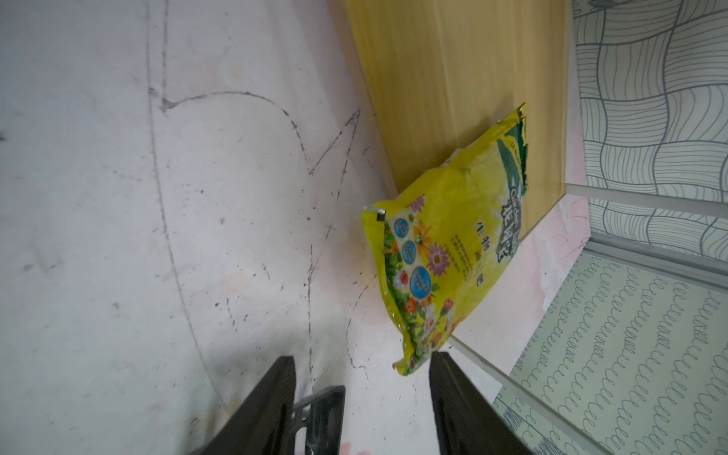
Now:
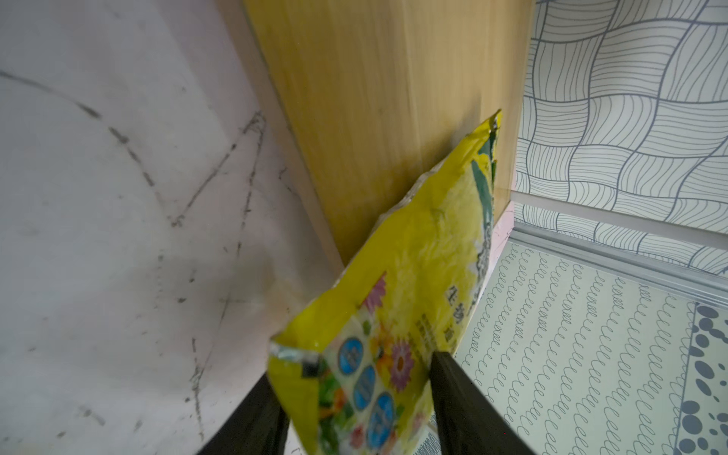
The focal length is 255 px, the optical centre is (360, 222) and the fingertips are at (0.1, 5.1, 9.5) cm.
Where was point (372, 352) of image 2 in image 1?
[414, 235]
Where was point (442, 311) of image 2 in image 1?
[472, 238]
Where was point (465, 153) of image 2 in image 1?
[493, 135]
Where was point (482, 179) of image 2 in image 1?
[507, 153]
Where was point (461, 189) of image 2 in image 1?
[486, 157]
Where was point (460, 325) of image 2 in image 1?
[486, 252]
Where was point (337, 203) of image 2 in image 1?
[398, 160]
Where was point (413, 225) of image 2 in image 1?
[446, 175]
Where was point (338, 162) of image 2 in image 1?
[399, 135]
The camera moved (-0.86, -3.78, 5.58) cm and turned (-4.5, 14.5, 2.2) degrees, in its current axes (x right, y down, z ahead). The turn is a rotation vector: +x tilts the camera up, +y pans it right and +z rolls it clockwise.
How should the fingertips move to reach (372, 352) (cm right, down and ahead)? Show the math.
Match in image 1: (414, 235)
Lens distortion: small
Without the rotation = (414, 235) rotated by (4.5, -14.5, -2.2) degrees = (349, 214)
Parallax in y = 214 - 352 = -138 px
Pixels from centre = 214 - 222 = -8 px
Depth = (focal length × move down - pixels from centre × move ahead) / parallax = (255 × (-3.78) - (-8) × 5.58) / (-138) = (-963.9 - (-44.64)) / (-138) = -919.26 / (-138) = 6.7 cm
Right of the camera ≈ 0.3 cm
Down from the camera ≈ 3.2 cm
Offset = (right, down, depth) - fingertips = (0.3, 3.2, 6.7) - (0.1, 5.1, 9.5) = (0.2, -1.9, -2.8) cm
Would the fingertips close on that exact spot? no
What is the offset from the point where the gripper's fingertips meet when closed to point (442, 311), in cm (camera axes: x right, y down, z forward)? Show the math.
Match in image 1: (472, 238)
Lens distortion: small
Without the rotation = (472, 238) rotated by (4.5, -14.5, -2.2) degrees = (401, 215)
Parallax in y = 215 - 311 = -96 px
Pixels from centre = 215 - 222 = -7 px
Depth = (focal length × move down - pixels from centre × move ahead) / parallax = (255 × (-3.78) - (-7) × 5.58) / (-96) = (-963.9 - (-39.06)) / (-96) = -924.84 / (-96) = 9.6 cm
Right of the camera ≈ 3.1 cm
Down from the camera ≈ 3.1 cm
Offset = (right, down, depth) - fingertips = (3.1, 3.1, 9.6) - (0.1, 5.1, 9.5) = (3.0, -2.0, 0.1) cm
Would the fingertips close on that exact spot? maybe
